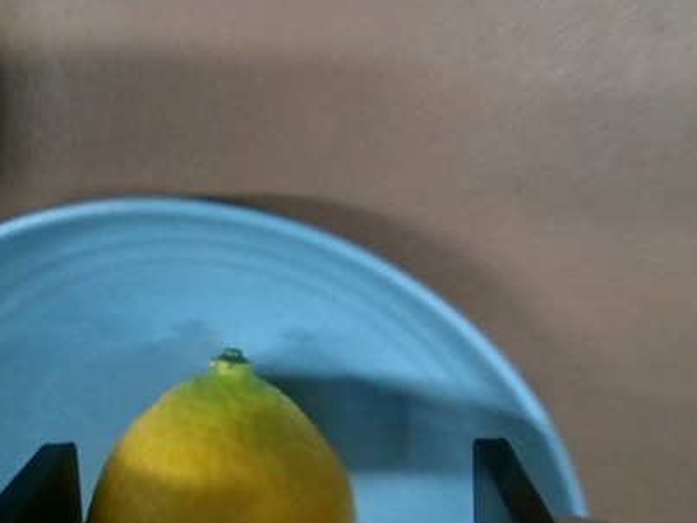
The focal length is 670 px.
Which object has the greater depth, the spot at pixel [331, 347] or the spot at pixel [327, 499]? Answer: the spot at pixel [331, 347]
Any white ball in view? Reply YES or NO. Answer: NO
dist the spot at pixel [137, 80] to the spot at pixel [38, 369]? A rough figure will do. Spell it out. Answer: three inches
